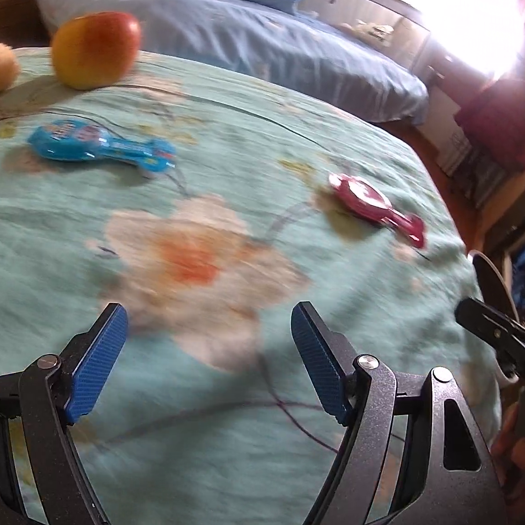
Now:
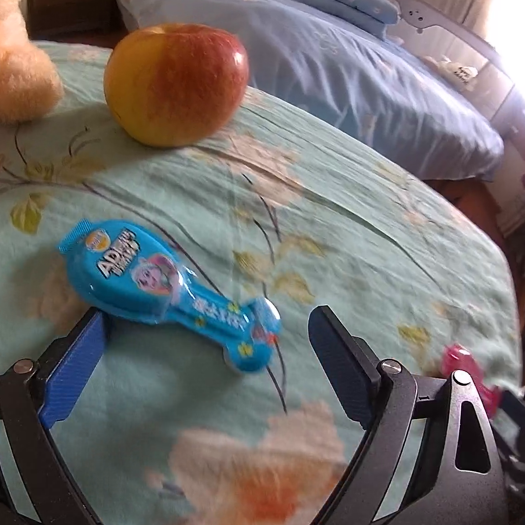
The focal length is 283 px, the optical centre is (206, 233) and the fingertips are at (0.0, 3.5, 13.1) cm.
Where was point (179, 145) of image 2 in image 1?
[101, 85]
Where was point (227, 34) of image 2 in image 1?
[128, 15]
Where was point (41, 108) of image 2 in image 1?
[7, 80]
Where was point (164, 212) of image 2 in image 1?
[93, 113]
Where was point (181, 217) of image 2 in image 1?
[104, 114]
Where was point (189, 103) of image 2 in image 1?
[105, 52]
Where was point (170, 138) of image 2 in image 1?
[95, 79]
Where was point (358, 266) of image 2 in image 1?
[234, 129]
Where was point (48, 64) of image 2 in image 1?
[10, 52]
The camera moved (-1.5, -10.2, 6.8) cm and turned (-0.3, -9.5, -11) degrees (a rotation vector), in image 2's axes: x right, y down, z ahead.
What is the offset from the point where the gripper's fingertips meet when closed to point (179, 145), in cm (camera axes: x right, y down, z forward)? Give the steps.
Match in image 1: (101, 85)
Lens distortion: too large to triangulate
Estimated depth ≈ 17.3 cm
Right of the camera ≈ -1.8 cm
Down from the camera ≈ -5.6 cm
From the fingertips = (right, down, depth) - fingertips = (-1.8, -5.6, 17.3) - (0.0, 3.5, 13.1) = (-1.8, -9.1, 4.2) cm
Would closing now pinch that exact spot? no
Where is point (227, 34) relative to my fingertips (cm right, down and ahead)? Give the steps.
Match in image 1: (128, 15)
Lens distortion: too large to triangulate
Estimated depth ≈ 14.2 cm
Right of the camera ≈ 1.3 cm
Down from the camera ≈ -12.3 cm
From the fingertips = (right, down, depth) - fingertips = (1.3, -12.3, 14.2) - (0.0, 3.5, 13.1) = (1.3, -15.8, 1.1) cm
Would closing now pinch that exact spot? no
